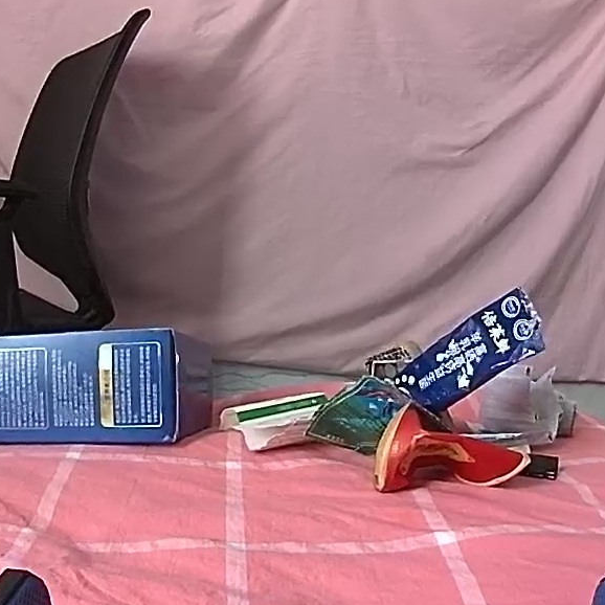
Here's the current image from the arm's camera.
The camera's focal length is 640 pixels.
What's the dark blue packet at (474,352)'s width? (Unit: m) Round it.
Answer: 0.04
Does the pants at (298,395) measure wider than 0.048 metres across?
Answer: Not in the image
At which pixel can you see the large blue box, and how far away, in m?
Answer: (71,386), 0.40 metres
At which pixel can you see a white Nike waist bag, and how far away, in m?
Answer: No white Nike waist bag in this image
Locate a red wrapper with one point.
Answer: (443,462)
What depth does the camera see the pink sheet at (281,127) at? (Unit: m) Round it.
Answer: 1.18
